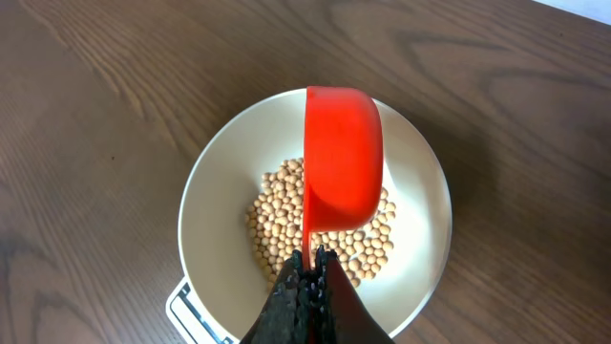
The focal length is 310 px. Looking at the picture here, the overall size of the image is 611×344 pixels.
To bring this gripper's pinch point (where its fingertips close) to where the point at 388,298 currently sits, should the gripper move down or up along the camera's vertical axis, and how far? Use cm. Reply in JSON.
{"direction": "down", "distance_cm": 4.5}

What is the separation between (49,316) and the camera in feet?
1.039

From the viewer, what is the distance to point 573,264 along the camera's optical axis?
0.756 ft

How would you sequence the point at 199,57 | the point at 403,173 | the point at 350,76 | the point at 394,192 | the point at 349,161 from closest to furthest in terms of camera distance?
the point at 349,161, the point at 403,173, the point at 394,192, the point at 350,76, the point at 199,57

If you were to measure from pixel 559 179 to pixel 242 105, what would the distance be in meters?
0.308

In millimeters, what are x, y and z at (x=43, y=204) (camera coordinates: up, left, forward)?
(-41, 313, 371)

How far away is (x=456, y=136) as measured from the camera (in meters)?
0.283

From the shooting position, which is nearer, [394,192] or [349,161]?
[349,161]

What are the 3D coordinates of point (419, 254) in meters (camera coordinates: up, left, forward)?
(-0.052, -0.072, 0.190)

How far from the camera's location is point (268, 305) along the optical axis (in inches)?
2.82

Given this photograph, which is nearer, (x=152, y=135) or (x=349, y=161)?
(x=349, y=161)

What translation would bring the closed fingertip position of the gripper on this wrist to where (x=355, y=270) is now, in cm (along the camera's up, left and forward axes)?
(-3.8, -3.8, 12.9)

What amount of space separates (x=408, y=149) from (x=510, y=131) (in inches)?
5.72

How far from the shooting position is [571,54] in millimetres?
285

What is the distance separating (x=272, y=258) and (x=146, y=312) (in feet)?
0.504

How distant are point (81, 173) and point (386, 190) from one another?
1.180ft

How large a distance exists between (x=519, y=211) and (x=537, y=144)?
0.207 ft

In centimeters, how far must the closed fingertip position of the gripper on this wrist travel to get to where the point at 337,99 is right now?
6.2

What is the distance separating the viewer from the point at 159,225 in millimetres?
323

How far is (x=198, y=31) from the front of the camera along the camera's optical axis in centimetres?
41.2

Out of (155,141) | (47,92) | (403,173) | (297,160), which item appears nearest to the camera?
(403,173)

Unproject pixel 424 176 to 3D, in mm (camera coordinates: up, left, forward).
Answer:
(-4, -73, 185)

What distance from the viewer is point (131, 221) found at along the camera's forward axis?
0.333m

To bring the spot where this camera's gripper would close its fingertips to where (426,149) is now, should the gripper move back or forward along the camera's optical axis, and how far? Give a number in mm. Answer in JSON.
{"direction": "forward", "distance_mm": 86}

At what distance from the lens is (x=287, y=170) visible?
258 mm
